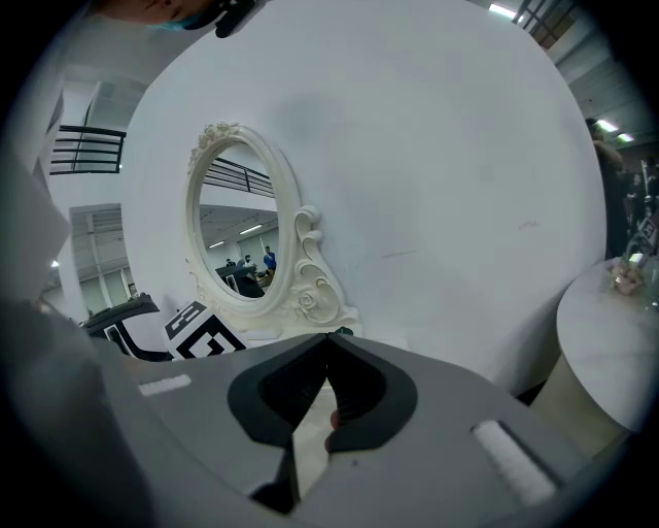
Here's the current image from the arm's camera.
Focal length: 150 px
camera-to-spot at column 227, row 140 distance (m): 0.391
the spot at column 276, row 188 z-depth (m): 0.367
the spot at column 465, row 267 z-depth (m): 0.336
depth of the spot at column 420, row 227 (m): 0.348
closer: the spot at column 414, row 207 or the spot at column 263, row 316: spot at column 414, row 207
